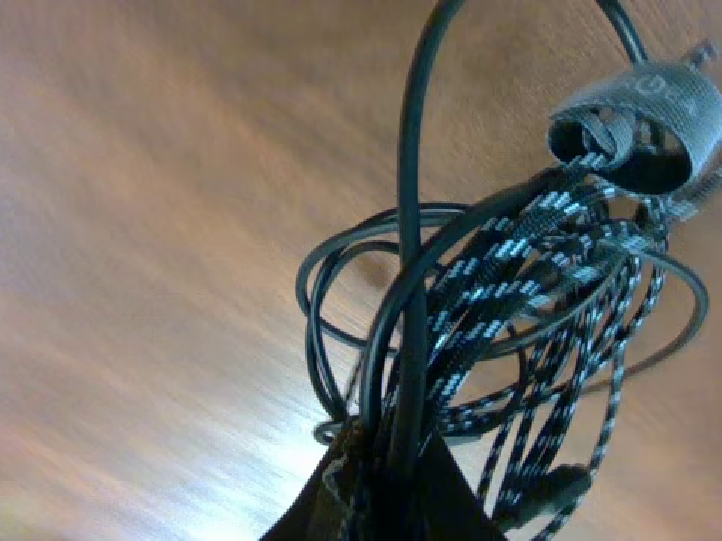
depth of the surface at (182,472)
Answer in mm.
Answer:
The surface at (182,472) sits 320 millimetres from the camera.
Can you tell how far the surface at (585,460) is from the camera in mm?
Answer:
The range from the camera to the surface at (585,460) is 401 millimetres.
What is the direct line distance between the surface at (459,104) and the surface at (182,472) in mm?
Answer:
Straight-line distance, the surface at (459,104) to the surface at (182,472): 287 millimetres.
i need the depth for the surface at (285,223)
Answer in mm.
Answer:
The depth at the surface at (285,223) is 285 millimetres.
What is the direct line distance between the surface at (585,460) and the surface at (306,184) in mm?
Answer:
The distance from the surface at (585,460) to the surface at (306,184) is 330 millimetres.
Say how far the surface at (220,411) is from the surface at (285,223). Answer in mm.
Answer:
The estimated distance from the surface at (285,223) to the surface at (220,411) is 126 millimetres.
Quick sanity check: the surface at (459,104) more than 200 millimetres out from the camera? (Y/N)
Answer:
Y
